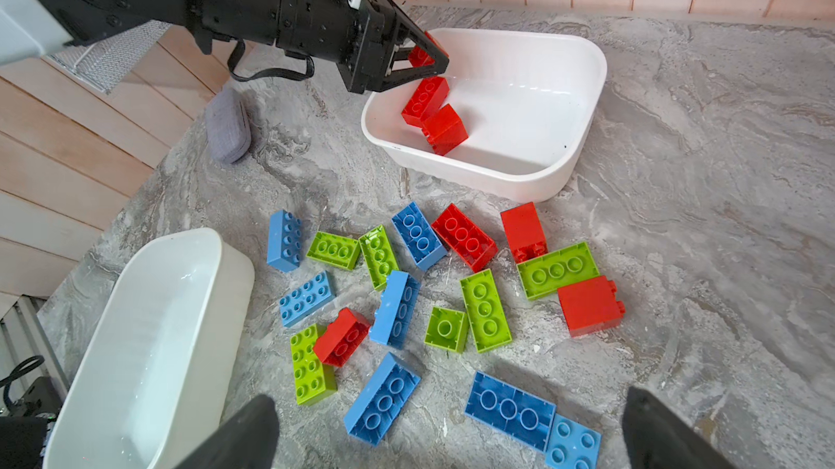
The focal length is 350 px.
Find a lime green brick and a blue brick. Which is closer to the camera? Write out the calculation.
Lime green brick: pixel (313, 374), depth ≈ 33.6 cm
Blue brick: pixel (379, 403), depth ≈ 30.2 cm
Depths: 30.2 < 33.6
Closer to the camera: blue brick
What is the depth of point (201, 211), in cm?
54.0
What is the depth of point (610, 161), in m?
0.349
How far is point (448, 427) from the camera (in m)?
0.295
